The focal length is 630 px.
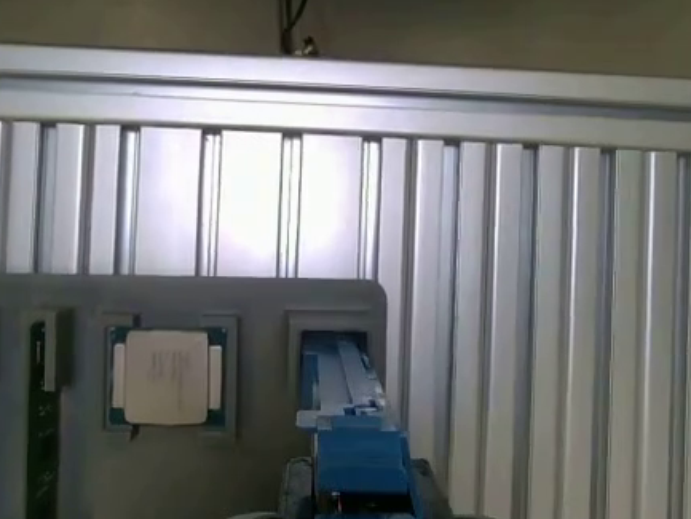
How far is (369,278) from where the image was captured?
0.312 m

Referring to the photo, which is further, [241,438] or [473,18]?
[473,18]

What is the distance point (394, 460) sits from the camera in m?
0.115

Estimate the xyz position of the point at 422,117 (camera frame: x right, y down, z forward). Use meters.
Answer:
(0.039, -0.072, 0.319)

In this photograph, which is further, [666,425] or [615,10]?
[615,10]

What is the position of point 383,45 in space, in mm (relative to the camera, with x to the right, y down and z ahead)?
(70, -395, 1150)

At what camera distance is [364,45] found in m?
1.146

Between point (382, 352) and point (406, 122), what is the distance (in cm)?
11.5

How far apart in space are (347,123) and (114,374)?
0.163m

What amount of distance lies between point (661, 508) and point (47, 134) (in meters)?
0.362

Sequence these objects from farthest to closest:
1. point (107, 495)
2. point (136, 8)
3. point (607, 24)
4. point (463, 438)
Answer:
point (607, 24)
point (136, 8)
point (463, 438)
point (107, 495)

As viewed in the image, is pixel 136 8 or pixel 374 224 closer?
pixel 374 224

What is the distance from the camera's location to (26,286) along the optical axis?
288mm

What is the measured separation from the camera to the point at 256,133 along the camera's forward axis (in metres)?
0.309

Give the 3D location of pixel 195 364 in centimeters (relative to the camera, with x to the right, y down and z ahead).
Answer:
(-6.8, 4.7, 28.1)

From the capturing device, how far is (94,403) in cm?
29.0

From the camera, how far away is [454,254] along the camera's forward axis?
321mm

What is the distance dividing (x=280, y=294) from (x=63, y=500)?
140 millimetres

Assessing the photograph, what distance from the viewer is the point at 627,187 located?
33.1cm

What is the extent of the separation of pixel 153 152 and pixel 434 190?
0.464 feet

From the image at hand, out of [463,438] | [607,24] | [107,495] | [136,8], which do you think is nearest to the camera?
[107,495]

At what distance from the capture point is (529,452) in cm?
32.5

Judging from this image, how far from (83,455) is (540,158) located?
26.7cm
